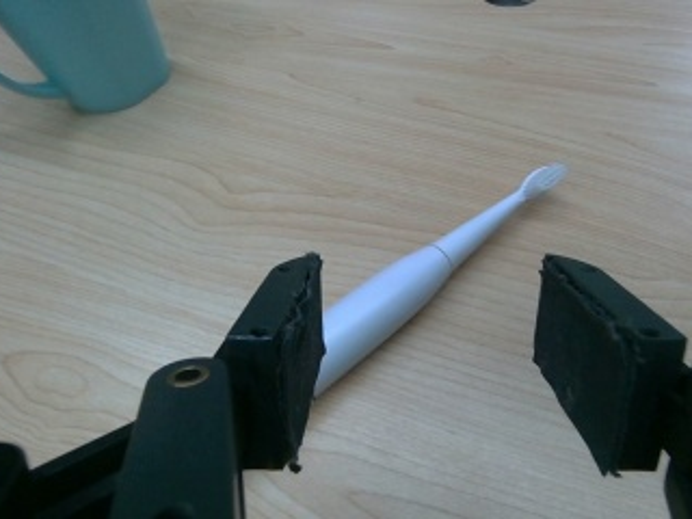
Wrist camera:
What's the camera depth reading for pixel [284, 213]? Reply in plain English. The depth of pixel [284, 213] is 25.1 centimetres.
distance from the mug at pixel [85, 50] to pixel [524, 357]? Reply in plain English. The real-world distance between the mug at pixel [85, 50] and pixel [524, 357] is approximately 29.4 centimetres.
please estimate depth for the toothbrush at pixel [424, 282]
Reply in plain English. The image puts the toothbrush at pixel [424, 282] at a depth of 19.7 centimetres.
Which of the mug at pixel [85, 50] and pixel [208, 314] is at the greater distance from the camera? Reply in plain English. Ranking the mug at pixel [85, 50] and pixel [208, 314] by depth, the farther comes out as the mug at pixel [85, 50].
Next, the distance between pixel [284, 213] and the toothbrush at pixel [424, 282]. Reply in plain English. The real-world distance between pixel [284, 213] and the toothbrush at pixel [424, 282] is approximately 9.1 centimetres.
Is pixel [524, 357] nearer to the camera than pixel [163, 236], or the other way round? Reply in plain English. Of the two, pixel [163, 236] and pixel [524, 357], the one nearest the camera is pixel [524, 357].
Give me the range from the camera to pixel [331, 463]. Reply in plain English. From the lens, pixel [331, 463] is about 17.4 centimetres away.
